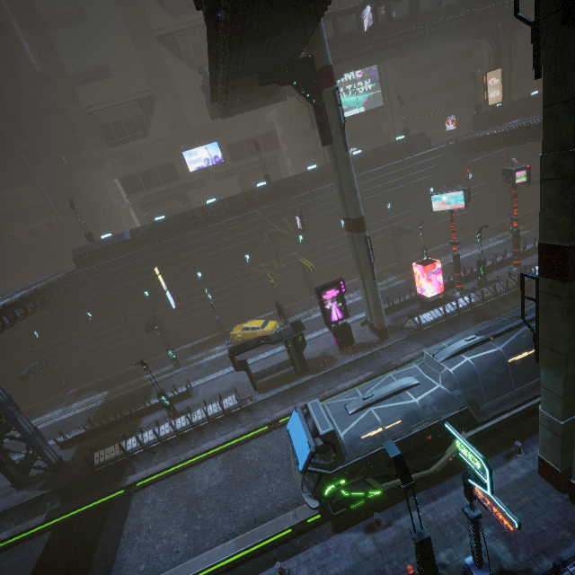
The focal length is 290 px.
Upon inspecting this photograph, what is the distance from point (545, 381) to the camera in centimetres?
1003

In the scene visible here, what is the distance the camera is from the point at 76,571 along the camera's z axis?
15.1 metres

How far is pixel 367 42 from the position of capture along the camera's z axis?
1164 inches

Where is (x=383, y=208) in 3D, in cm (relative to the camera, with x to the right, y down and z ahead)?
(1168, -960, 3509)

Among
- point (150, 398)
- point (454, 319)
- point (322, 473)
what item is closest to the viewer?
point (322, 473)

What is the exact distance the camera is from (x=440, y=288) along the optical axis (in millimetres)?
27156

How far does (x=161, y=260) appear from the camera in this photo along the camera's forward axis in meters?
30.7

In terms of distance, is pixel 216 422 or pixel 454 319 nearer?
pixel 216 422

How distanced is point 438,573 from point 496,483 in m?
4.45

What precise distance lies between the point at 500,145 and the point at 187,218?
33.9 m

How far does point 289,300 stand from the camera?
3566 cm

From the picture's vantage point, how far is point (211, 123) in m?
40.9

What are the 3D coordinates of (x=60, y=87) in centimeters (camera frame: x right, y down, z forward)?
(-3060, -2697, 3878)

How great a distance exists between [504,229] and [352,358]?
29.4 m

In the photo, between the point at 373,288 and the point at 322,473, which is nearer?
the point at 322,473

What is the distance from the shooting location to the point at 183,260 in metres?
31.2

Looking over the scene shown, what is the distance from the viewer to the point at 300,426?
12.2 metres

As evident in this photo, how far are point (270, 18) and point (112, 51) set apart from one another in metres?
37.9

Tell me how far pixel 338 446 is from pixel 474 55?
66611 millimetres

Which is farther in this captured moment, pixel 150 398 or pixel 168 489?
pixel 150 398

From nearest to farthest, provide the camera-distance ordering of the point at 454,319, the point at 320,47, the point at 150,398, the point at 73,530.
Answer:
the point at 320,47
the point at 73,530
the point at 454,319
the point at 150,398

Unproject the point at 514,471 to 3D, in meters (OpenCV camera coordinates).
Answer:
(9.72, 7.87, 12.32)

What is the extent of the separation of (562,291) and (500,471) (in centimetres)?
898
